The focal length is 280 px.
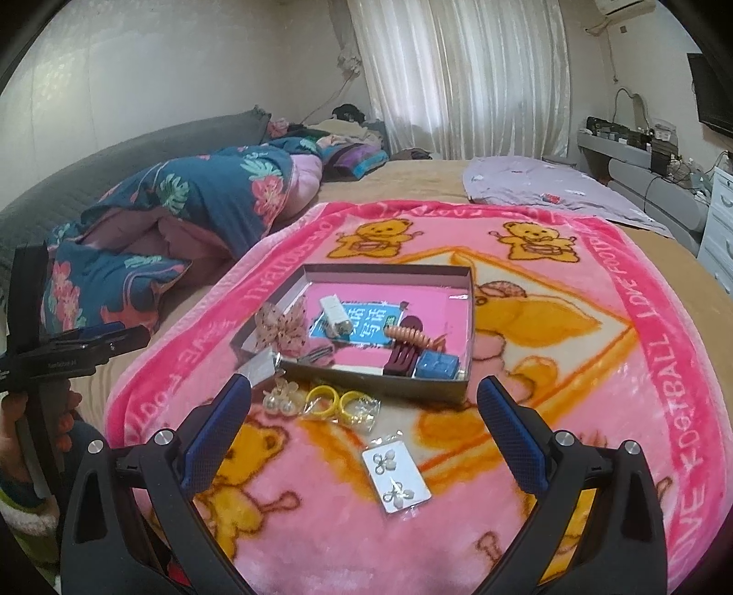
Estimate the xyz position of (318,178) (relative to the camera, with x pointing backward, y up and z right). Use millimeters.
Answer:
(-1130, 530, -198)

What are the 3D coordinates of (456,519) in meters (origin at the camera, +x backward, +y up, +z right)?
(-0.168, -0.179, 0.076)

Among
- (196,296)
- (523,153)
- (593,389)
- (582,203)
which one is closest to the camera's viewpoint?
(593,389)

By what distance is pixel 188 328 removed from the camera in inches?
18.34

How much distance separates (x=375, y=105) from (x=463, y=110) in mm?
862

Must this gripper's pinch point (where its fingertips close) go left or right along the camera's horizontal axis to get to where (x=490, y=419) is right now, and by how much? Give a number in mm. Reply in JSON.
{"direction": "right", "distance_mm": 48}

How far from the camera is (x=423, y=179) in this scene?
1.120 metres

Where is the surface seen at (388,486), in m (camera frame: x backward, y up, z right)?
(-0.195, -0.154, 0.020)

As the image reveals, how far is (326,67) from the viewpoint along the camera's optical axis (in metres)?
2.129

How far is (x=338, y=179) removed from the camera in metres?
1.338

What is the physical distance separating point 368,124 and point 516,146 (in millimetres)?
1463

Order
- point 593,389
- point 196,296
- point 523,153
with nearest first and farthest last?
point 593,389, point 196,296, point 523,153

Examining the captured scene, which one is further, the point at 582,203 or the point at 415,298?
the point at 582,203

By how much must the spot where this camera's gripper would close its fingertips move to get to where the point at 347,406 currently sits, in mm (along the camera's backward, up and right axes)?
(-153, -76, -18)

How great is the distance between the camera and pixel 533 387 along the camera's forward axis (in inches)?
10.33

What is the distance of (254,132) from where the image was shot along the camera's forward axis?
171.4 centimetres

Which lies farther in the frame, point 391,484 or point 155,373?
point 155,373

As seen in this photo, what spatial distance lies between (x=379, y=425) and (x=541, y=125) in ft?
9.746

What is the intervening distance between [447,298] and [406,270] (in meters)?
0.084

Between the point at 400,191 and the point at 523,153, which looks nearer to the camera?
the point at 400,191

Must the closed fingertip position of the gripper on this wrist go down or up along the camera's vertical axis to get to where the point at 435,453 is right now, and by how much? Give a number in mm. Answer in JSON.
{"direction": "down", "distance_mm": 105}

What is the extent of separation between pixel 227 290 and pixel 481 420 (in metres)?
0.540

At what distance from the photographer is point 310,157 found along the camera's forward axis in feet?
3.676

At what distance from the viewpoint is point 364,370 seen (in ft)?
1.078

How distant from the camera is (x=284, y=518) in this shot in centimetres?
18.5

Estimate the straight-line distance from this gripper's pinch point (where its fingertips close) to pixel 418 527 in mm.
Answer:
158

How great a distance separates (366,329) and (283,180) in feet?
1.773
